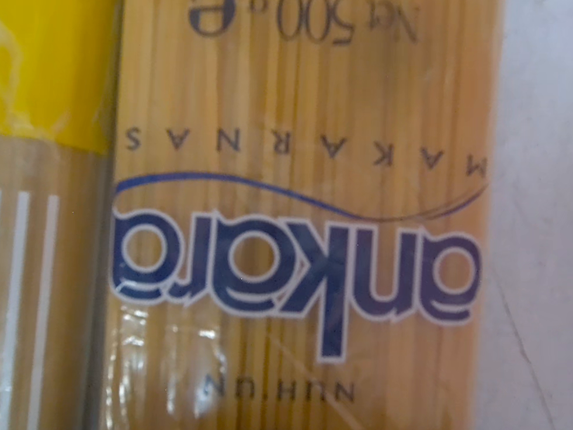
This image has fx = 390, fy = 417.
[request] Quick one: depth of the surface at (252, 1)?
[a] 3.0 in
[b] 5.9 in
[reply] a
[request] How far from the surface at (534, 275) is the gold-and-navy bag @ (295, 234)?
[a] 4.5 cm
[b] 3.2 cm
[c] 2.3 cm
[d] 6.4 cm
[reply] d
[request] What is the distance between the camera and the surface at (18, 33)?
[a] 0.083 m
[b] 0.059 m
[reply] a
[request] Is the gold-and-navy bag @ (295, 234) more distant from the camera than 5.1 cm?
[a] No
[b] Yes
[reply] b
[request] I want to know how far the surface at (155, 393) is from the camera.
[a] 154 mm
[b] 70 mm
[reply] b
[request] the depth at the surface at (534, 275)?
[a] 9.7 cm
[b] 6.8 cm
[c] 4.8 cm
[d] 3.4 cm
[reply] a
